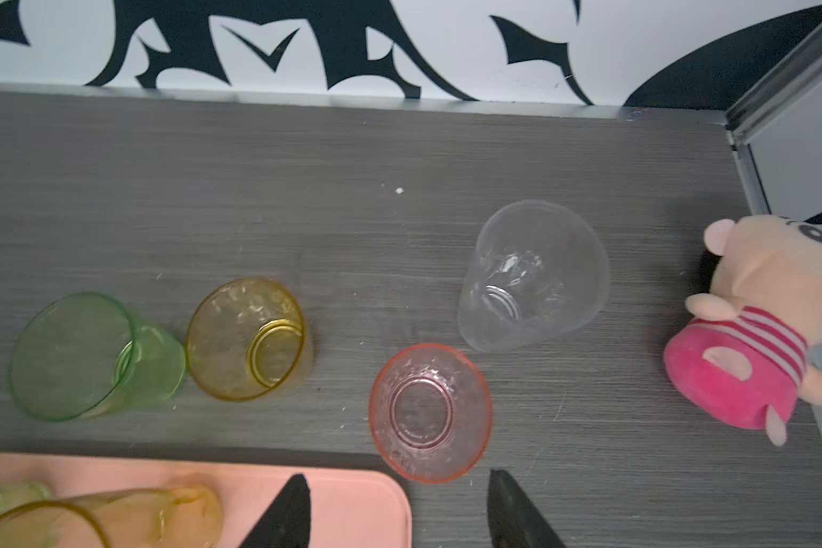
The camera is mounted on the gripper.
As viewed by the camera, the plush doll at pixel (790,298) sits, relative to the gripper fingers, on the right.
the location of the plush doll at pixel (790,298) relative to the tray at pixel (360,547), in camera left/right, up/down, forward/back: 346mm to the right, 190mm up and 4mm back
